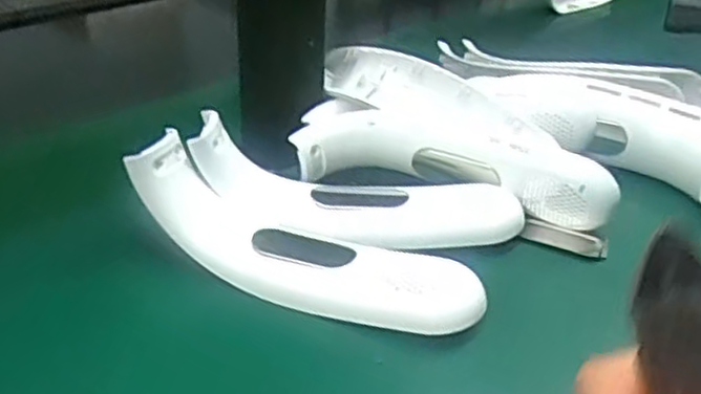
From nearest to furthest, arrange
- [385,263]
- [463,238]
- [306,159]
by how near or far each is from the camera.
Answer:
[385,263] → [463,238] → [306,159]

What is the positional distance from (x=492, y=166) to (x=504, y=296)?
0.10 meters

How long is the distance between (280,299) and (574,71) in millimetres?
314

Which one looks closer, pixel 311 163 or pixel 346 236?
pixel 346 236

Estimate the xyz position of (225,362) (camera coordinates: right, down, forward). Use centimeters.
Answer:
(-6.0, 7.9, 35.4)

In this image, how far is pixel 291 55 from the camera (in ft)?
1.58

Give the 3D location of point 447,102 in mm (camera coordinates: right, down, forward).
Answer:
(65, -63, 494)

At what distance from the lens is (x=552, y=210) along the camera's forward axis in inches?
18.22

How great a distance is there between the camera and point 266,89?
495 millimetres

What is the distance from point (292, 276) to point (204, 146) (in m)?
0.09

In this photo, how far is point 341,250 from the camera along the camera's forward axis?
15.85 inches

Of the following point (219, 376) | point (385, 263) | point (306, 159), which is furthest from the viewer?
point (306, 159)

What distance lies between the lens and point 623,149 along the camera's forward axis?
530mm

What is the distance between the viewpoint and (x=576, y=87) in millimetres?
553

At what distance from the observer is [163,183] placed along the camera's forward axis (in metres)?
0.41

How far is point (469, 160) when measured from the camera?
47.2cm

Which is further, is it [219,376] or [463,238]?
[463,238]

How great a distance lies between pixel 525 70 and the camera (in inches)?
22.96

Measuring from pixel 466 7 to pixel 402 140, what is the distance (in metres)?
0.52

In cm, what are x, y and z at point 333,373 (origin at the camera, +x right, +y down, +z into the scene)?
(-0.8, 8.4, 35.1)

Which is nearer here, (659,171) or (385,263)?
(385,263)

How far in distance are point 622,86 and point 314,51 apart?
23.4 centimetres

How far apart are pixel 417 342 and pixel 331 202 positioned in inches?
4.63
